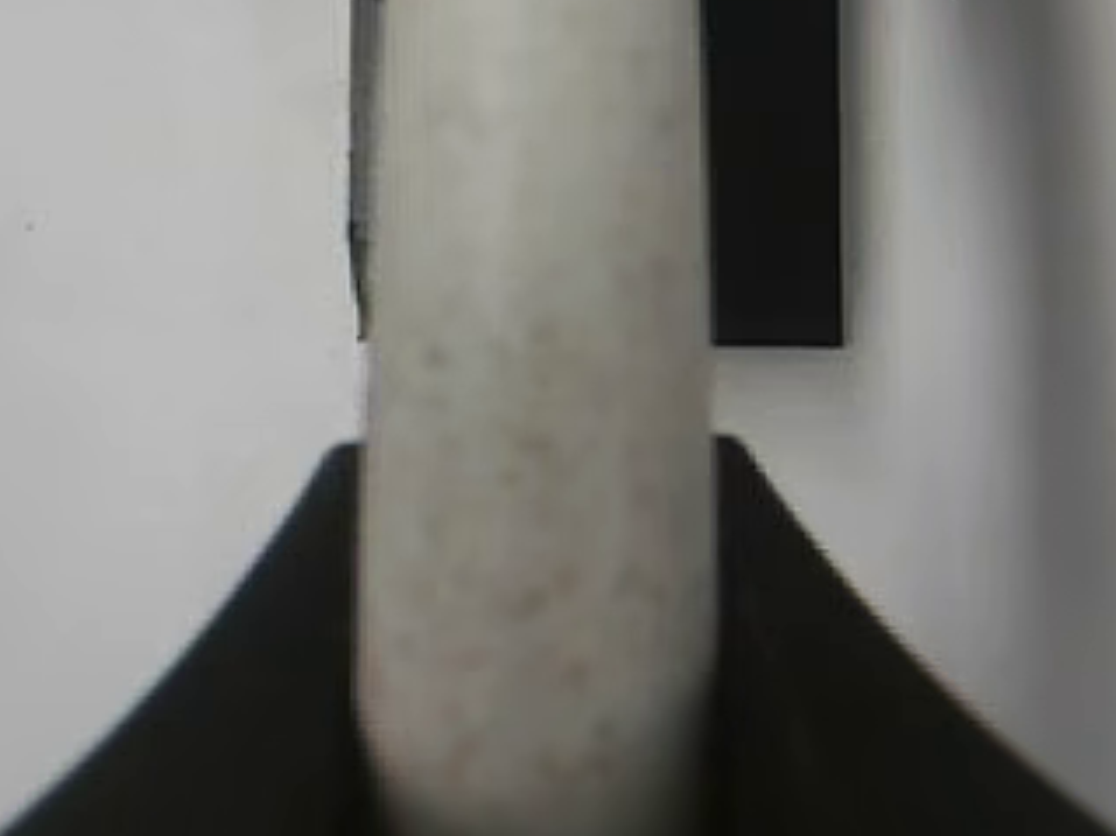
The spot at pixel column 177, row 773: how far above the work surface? 20.3 cm
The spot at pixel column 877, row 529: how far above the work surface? 0.0 cm
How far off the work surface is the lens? 28.0 cm
